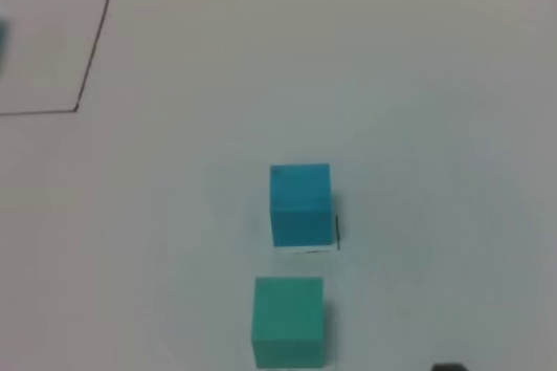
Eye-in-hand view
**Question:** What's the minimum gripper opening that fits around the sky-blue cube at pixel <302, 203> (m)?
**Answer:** 0.040 m

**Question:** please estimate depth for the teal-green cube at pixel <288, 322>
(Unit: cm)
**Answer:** 36.1 cm

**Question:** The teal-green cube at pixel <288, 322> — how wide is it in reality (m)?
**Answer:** 0.041 m

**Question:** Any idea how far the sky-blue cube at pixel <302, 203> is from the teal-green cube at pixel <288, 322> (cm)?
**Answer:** 8.6 cm

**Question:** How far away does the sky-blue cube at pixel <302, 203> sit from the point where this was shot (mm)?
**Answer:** 410 mm

